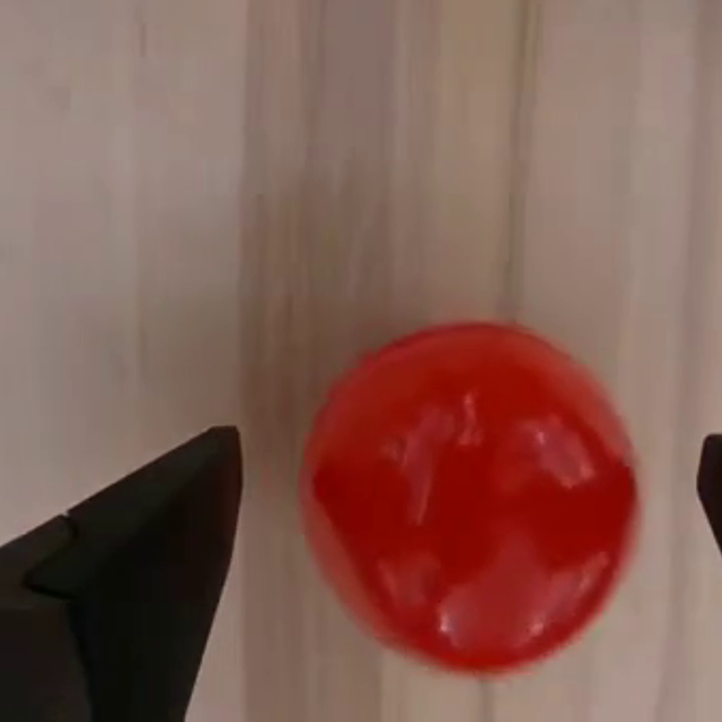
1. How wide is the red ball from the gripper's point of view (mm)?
54
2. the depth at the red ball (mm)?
100
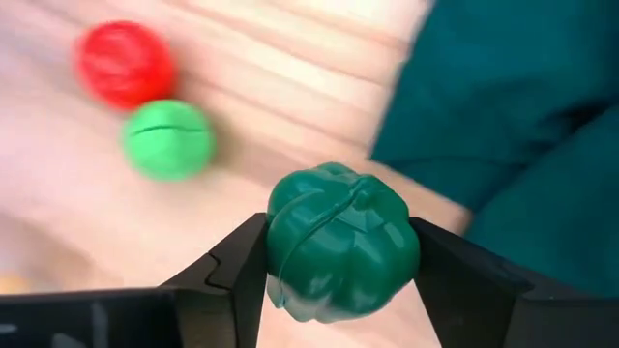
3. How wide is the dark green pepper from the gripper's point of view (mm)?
43
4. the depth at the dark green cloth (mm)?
163
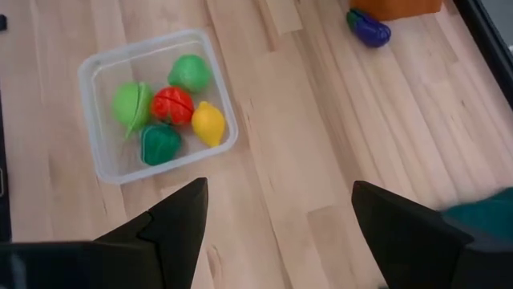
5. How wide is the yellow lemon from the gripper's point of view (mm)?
45
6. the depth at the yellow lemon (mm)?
335
